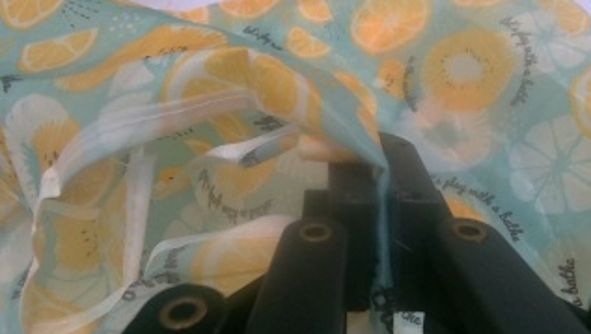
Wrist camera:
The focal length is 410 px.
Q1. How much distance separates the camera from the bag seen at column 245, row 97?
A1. 4.3 in

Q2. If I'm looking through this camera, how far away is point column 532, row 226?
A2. 6.2 in

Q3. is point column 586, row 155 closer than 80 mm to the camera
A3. No

